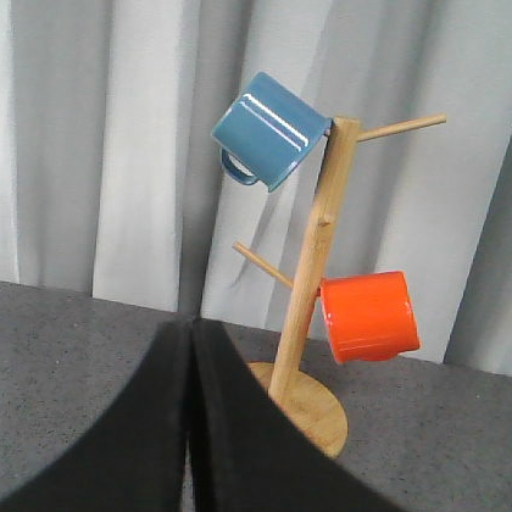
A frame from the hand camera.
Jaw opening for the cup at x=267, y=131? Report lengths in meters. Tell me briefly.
Close to 0.066 metres.
